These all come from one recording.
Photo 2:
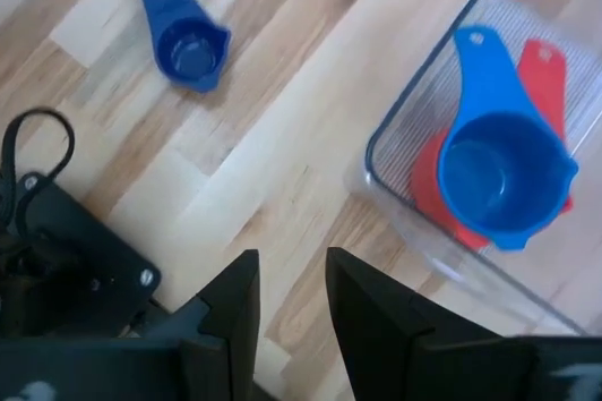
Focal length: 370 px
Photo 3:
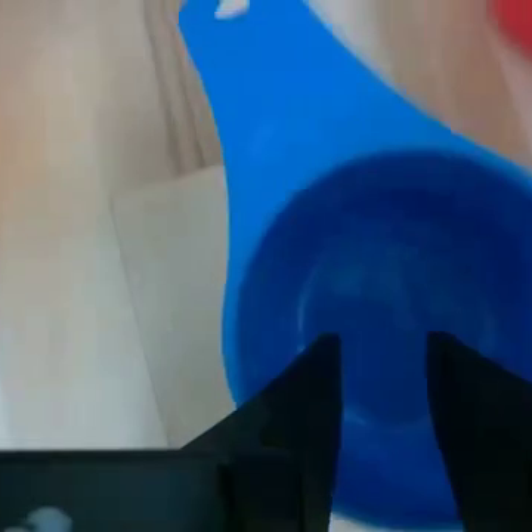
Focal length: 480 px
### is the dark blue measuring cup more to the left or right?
Right

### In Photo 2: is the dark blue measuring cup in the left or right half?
Left

